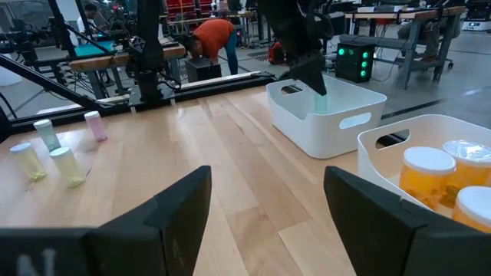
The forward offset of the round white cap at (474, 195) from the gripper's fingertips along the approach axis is 9.0 centimetres.
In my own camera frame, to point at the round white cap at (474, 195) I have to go down.
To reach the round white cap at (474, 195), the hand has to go right.
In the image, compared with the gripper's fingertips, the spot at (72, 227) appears lower.
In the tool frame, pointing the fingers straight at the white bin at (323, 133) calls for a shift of 10.6 centimetres to the right and 6.7 centimetres down.
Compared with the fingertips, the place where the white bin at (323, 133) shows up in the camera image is higher.
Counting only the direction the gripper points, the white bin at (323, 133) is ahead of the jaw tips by 25.4 centimetres.
